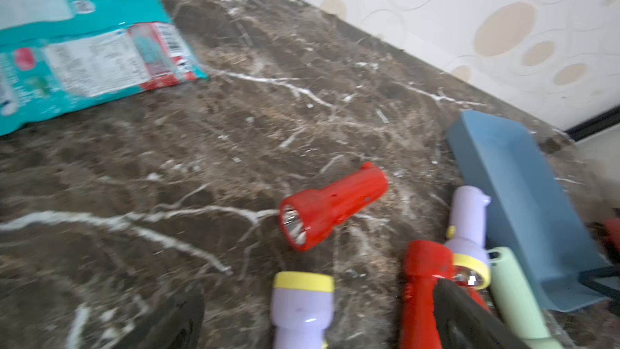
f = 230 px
Give me the depth of the glossy red plastic cylinder flashlight located at (428, 263). Tell me briefly. -> 0.225 m.
State whether the teal packet appears left or right of the gripper. Answer in a sentence. -> I'd say left.
Along the gripper frame's vertical axis, how far is the teal packet from where the gripper points? Tell me briefly. -> Around 0.081 m up, I think.
Does the lilac flashlight located at (464, 242) appear on the right-hand side relative to the gripper? True or false? -> True
